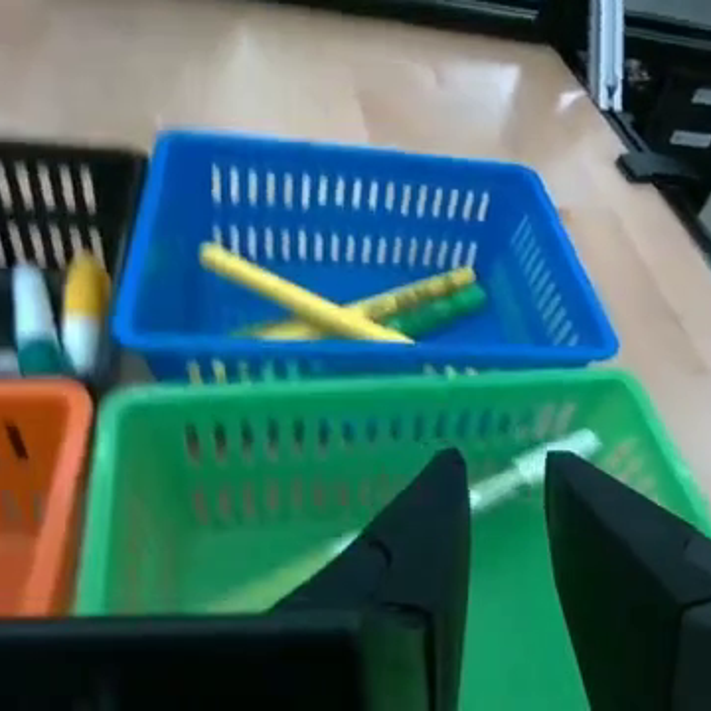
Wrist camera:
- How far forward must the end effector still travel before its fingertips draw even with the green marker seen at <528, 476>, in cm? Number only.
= 8.7
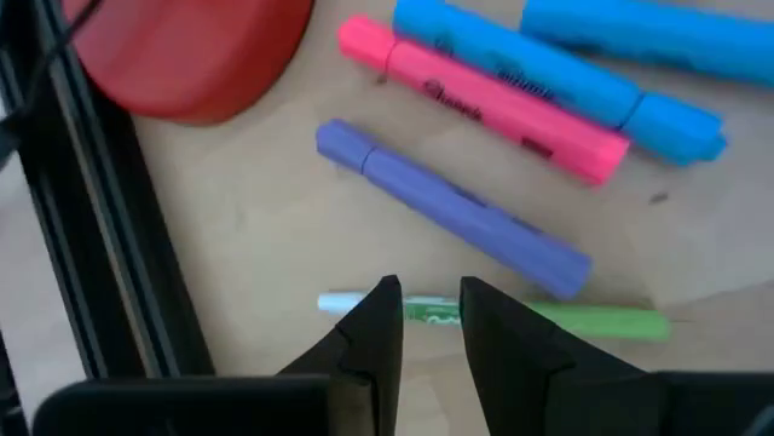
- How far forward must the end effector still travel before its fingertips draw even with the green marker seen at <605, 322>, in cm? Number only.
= 2.6
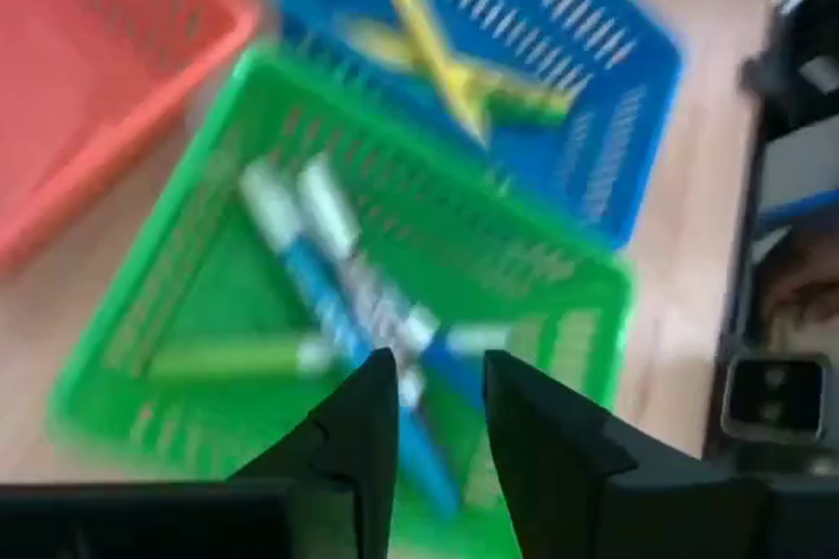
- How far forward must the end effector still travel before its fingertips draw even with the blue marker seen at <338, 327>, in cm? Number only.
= 5.8
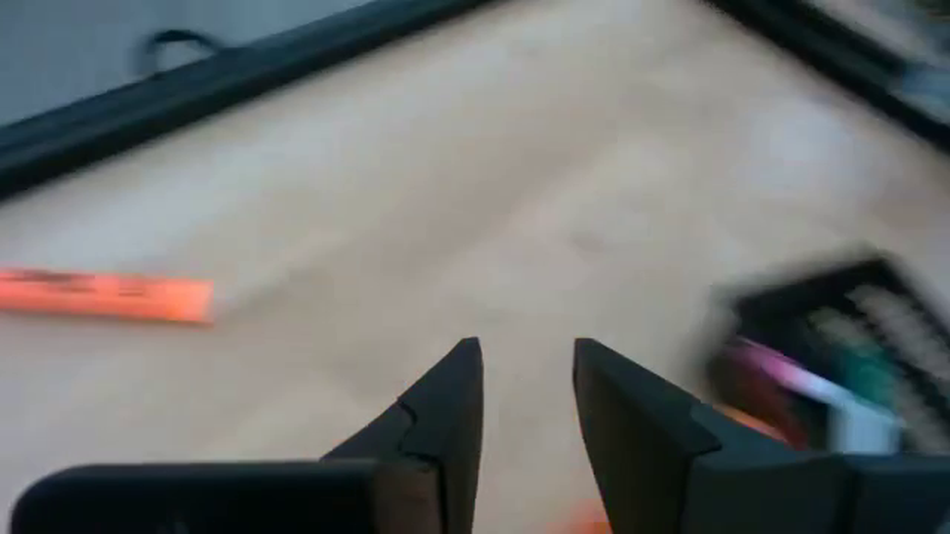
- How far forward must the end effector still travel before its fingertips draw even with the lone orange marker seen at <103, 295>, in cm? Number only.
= 9.8
